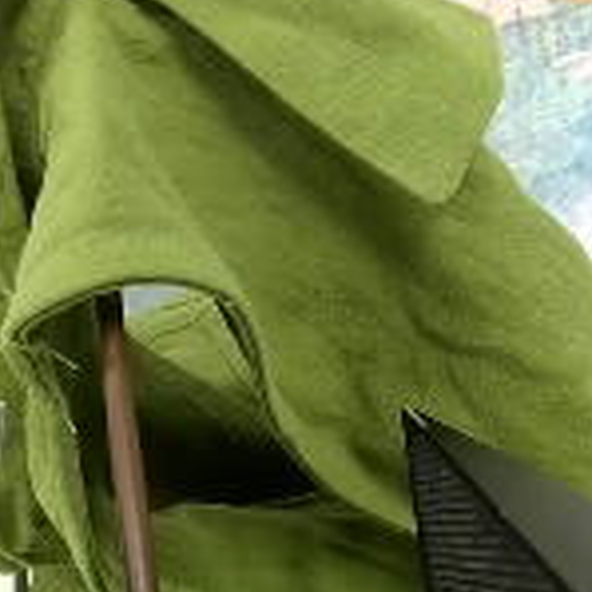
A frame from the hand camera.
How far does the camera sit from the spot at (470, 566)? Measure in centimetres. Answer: 12 centimeters
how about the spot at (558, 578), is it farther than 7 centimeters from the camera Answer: yep
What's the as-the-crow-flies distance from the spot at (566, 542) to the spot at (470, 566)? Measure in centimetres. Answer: 2 centimeters
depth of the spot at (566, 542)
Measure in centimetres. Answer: 10 centimeters
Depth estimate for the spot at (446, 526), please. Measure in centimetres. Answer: 12 centimeters
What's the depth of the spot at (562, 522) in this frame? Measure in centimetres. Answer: 11 centimeters
